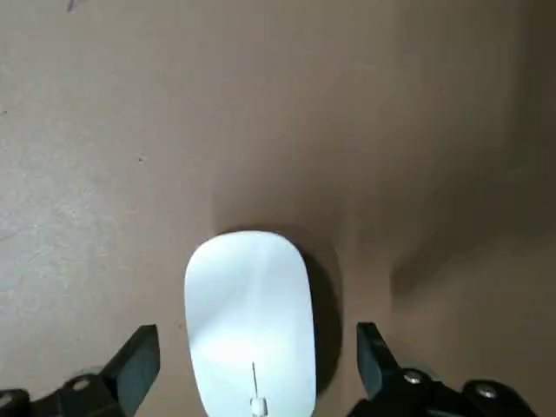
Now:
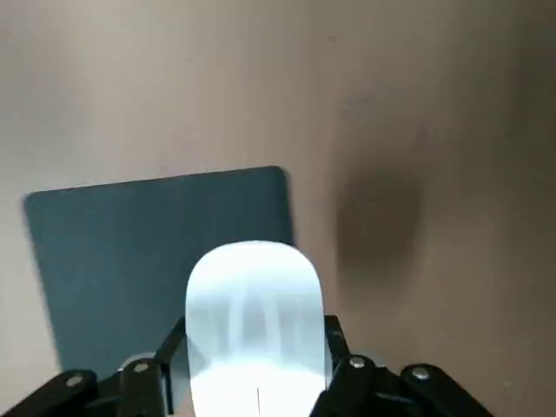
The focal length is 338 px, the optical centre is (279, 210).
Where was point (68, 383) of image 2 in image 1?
on the gripper
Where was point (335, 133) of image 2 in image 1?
out of view
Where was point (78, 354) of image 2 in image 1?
out of view
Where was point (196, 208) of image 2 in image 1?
out of view
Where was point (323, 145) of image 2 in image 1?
out of view
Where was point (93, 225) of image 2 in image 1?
out of view
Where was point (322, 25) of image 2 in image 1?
out of view
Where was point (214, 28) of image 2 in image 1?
out of view
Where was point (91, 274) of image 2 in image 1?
out of view
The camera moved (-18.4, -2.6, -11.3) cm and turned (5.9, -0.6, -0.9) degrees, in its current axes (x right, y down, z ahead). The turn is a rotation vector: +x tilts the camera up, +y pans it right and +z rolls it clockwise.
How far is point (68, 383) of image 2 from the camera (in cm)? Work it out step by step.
Same point in image 1: it moves with the camera, so can't triangulate
Estimated depth ≈ 9.6 cm
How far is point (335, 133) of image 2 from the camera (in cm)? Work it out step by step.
Same point in image 1: out of view, so can't triangulate
Estimated depth ≈ 25.2 cm
